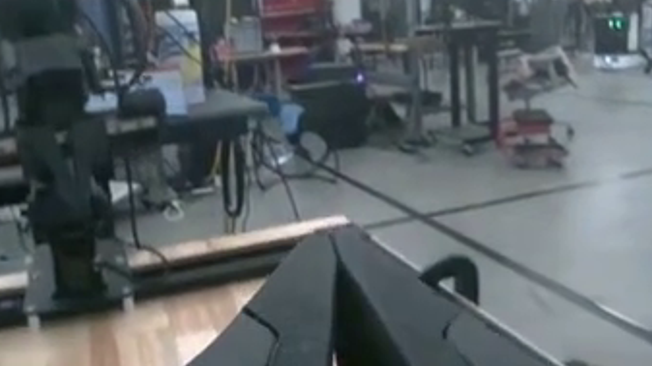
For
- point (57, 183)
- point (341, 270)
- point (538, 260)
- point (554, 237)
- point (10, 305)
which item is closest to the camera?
point (341, 270)

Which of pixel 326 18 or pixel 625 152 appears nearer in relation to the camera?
pixel 625 152

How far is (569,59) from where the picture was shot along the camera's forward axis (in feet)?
17.42

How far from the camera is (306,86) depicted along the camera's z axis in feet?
14.30

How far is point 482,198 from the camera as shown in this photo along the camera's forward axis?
12.211 ft

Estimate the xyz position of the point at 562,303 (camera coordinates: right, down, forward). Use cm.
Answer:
(89.8, 45.7, 252.0)

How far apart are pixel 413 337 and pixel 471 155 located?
4.69 metres

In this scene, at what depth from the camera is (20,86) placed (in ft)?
1.62

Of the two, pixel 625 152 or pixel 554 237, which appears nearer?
pixel 554 237

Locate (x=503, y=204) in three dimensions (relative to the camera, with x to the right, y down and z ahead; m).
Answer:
(0.978, 0.113, 3.597)

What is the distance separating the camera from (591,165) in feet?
13.33

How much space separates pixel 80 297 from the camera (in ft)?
2.34

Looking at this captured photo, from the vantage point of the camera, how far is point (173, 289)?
763 mm

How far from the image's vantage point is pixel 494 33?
4.54 meters

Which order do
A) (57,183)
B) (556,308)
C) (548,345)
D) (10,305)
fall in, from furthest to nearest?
(556,308), (548,345), (10,305), (57,183)

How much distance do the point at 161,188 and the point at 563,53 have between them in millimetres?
3479

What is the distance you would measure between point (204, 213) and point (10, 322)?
9.000 feet

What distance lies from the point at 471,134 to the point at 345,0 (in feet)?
4.64

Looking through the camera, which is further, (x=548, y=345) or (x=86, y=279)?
(x=548, y=345)

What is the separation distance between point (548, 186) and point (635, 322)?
158.4 centimetres

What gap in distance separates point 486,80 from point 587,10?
1.20m

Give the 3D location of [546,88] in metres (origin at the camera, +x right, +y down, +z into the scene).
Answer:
(1.647, -0.722, 4.846)

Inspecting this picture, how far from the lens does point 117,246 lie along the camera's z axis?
79.2cm
